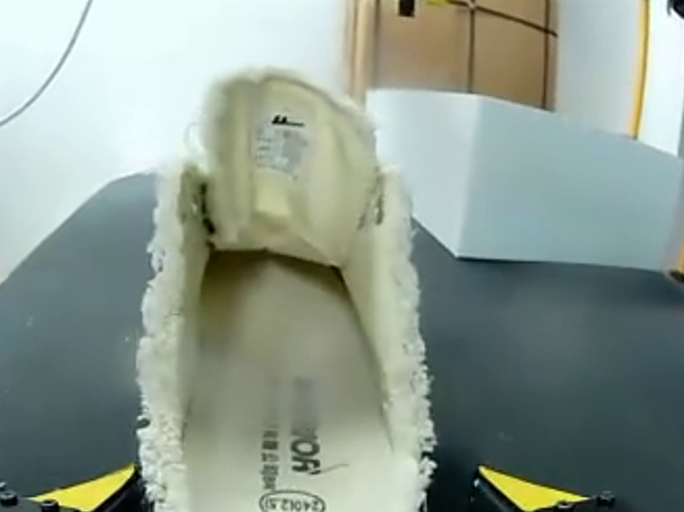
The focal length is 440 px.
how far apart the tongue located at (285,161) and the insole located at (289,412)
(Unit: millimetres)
About 108 millimetres

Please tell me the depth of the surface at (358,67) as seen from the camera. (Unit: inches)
About 53.9 inches

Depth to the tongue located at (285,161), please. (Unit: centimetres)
About 19.1 centimetres

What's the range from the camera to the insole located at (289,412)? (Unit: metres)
About 0.136 metres

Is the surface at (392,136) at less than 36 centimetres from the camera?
No

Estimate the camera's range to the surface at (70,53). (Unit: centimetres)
About 123.2 centimetres

